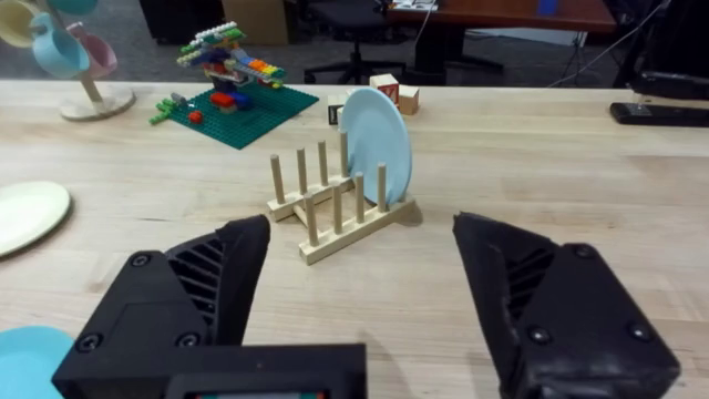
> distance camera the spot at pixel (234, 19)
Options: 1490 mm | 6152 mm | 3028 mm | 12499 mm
3028 mm
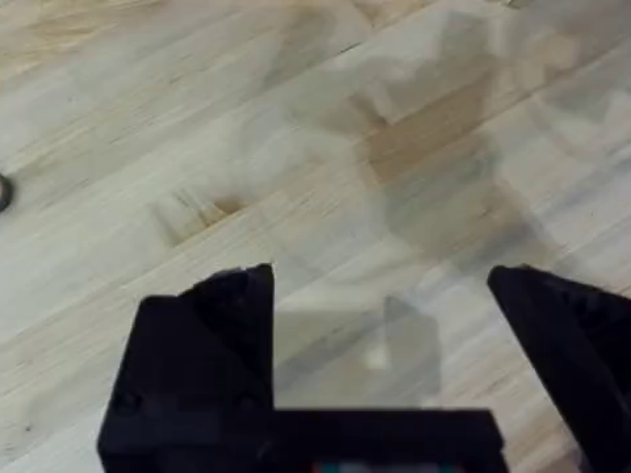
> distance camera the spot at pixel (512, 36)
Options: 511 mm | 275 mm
511 mm
